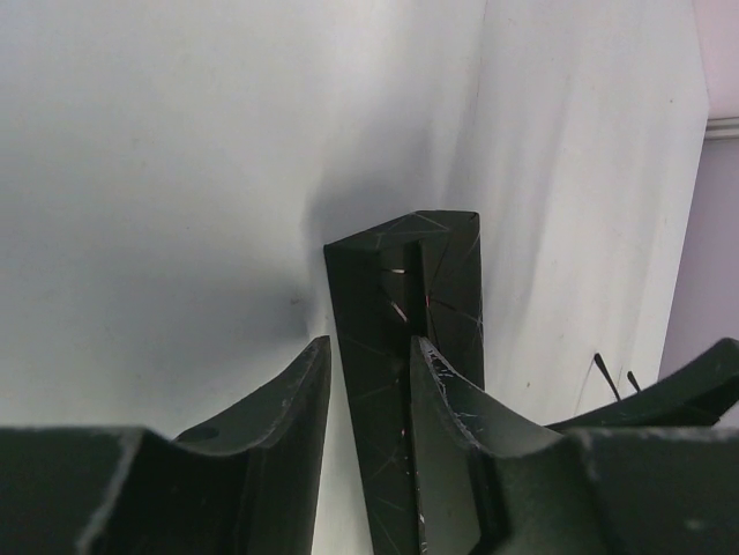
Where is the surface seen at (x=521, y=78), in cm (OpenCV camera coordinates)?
(7.8, -10.7, 23.7)

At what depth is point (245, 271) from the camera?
12.9 cm

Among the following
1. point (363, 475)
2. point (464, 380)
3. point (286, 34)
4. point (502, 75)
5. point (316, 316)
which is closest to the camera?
point (464, 380)

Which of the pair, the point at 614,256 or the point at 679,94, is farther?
the point at 679,94

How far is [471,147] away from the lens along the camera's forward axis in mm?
210

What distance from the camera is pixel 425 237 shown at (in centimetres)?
14.8

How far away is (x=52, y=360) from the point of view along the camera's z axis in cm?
9.6

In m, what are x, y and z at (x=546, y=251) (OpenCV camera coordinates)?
(0.114, -0.019, 0.295)

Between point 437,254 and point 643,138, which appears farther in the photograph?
point 643,138

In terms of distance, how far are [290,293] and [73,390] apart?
0.063m

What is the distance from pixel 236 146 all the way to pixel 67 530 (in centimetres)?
10.7

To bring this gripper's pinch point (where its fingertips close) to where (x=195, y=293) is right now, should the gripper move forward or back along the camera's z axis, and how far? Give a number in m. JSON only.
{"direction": "back", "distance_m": 0.031}

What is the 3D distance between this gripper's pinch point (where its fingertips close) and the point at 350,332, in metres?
0.010

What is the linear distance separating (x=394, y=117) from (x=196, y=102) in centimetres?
7.8

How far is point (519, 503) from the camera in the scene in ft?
0.142

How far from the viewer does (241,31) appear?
0.386ft

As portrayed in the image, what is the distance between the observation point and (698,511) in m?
0.030

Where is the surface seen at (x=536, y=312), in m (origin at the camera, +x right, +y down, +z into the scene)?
(0.107, 0.021, 0.297)

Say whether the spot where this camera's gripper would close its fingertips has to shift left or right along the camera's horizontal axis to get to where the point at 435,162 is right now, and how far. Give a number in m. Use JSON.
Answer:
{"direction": "right", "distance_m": 0.028}

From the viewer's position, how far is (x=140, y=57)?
0.330ft

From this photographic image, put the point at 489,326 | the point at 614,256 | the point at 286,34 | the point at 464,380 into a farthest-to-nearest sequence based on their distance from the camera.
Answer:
the point at 614,256
the point at 489,326
the point at 286,34
the point at 464,380

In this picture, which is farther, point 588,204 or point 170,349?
point 588,204

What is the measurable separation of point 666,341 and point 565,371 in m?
0.519

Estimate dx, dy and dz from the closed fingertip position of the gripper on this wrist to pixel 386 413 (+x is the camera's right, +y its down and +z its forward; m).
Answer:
(0.006, 0.029, 0.011)

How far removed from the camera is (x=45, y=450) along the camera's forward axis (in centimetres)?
3.3

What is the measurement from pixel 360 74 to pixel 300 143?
0.036 meters
